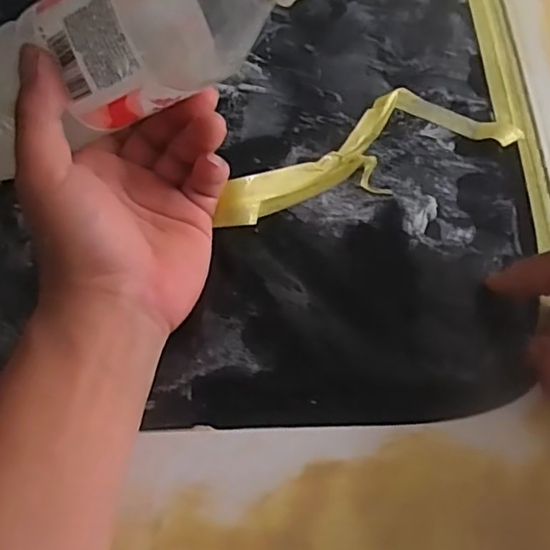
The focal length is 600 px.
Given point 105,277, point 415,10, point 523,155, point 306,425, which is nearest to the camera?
point 105,277

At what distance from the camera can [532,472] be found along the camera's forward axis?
0.273m

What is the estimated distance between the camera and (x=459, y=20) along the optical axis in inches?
16.05

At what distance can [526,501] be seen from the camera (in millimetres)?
269

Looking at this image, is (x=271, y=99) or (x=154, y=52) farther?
(x=271, y=99)

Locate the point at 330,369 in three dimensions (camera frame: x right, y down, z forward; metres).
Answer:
(0.027, 0.046, 0.294)

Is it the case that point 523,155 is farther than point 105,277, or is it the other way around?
point 523,155

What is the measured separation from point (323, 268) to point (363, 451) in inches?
3.70

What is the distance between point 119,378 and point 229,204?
0.359 feet

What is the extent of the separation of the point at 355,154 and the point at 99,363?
0.621ft

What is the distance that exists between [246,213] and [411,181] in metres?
0.100

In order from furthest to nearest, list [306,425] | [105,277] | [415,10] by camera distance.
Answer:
[415,10] → [306,425] → [105,277]

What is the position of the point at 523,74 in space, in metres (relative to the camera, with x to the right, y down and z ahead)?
(0.164, -0.133, 0.386)

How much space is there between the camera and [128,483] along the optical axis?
26.6cm

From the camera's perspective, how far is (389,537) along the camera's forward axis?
10.39 inches

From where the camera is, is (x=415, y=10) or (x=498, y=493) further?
(x=415, y=10)

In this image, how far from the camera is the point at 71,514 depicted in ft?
0.755

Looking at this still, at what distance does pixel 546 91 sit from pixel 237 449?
295 mm

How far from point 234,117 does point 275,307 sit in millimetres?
129

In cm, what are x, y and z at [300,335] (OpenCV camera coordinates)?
(1.3, 3.0, 30.1)

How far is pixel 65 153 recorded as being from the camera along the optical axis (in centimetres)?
25.1

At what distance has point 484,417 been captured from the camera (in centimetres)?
28.7

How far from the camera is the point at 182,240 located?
11.17 inches
